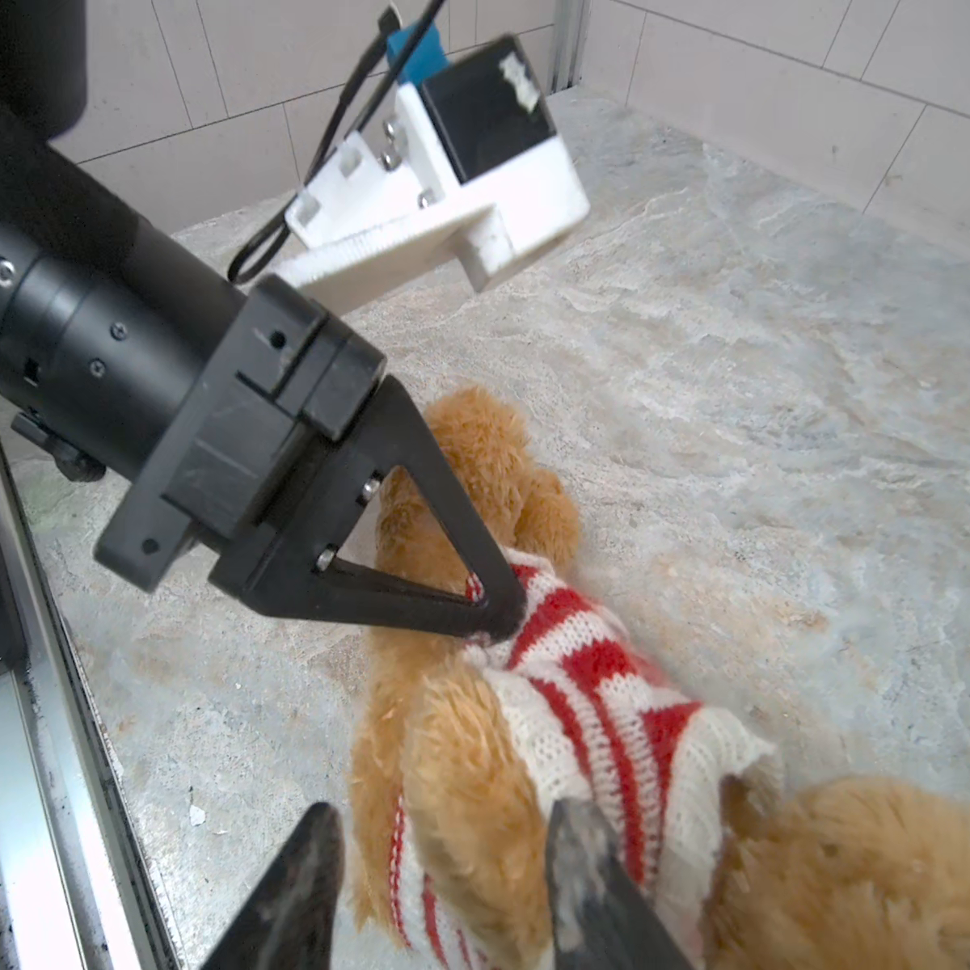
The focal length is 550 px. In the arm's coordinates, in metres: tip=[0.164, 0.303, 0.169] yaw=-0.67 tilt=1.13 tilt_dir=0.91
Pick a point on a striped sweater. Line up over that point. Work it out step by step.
Striped sweater: at (615, 742)
Spot straight below the gripper: (428, 852)
Error right in the picture ≈ 0.043 m
Error up in the picture ≈ 0.021 m
Picture right, in the arm's axes = (cos(yaw), sin(yaw)) = (cos(-0.67), sin(-0.67)) = (0.784, -0.621)
Picture up, in the arm's axes = (-sin(yaw), cos(yaw)) = (0.621, 0.784)
Move = error right * picture right + error up * picture up = 0.043 * (0.784, -0.621) + 0.021 * (0.621, 0.784) = (0.047, -0.010) m
Target = tip + move = (0.164, 0.303) + (0.047, -0.010) = (0.211, 0.293) m
Distance to move = sqrt(0.047^2 + (-0.010)^2) = 0.048 m
Lined up to begin with (within 0.02 m)? 0.048 >= 0.02, so no
